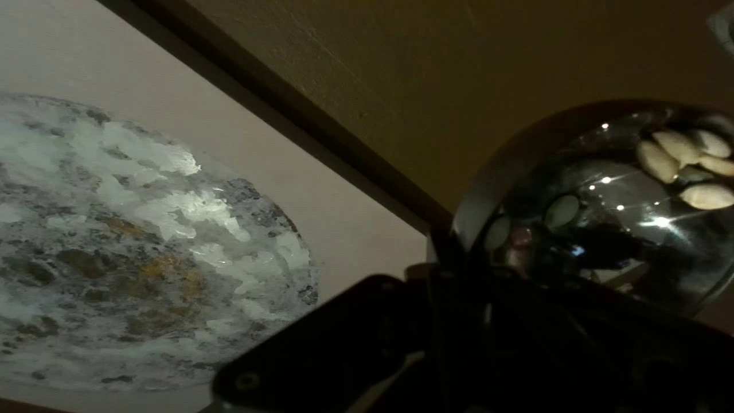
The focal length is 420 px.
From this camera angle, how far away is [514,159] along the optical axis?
14.0cm

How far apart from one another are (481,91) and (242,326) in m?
0.553

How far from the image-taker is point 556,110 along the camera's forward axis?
1.773 feet

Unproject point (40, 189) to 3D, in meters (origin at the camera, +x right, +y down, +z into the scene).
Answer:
(-0.396, -0.023, 0.506)

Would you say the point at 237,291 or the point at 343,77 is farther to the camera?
the point at 237,291

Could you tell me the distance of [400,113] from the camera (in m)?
0.522

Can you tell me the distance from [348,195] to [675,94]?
44.1 cm

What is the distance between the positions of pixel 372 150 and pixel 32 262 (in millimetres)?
502

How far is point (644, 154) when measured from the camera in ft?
0.479

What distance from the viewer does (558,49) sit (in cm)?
48.2

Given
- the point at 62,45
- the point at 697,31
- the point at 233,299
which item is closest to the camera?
the point at 62,45

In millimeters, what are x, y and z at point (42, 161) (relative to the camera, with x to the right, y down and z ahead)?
(-374, -53, 481)

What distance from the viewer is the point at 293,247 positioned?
2.021 feet

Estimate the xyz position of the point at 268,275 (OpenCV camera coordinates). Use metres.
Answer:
(-0.158, 0.105, 0.654)

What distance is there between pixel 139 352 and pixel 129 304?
0.503 ft

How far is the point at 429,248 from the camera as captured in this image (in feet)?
0.509

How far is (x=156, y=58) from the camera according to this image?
1.358ft

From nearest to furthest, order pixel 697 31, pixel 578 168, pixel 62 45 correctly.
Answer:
pixel 578 168 < pixel 62 45 < pixel 697 31

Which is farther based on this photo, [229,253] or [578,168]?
[229,253]

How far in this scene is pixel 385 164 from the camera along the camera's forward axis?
577mm

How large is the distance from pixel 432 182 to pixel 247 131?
0.878 ft

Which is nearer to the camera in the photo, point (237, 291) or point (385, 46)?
point (385, 46)

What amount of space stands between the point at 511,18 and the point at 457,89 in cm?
9.5
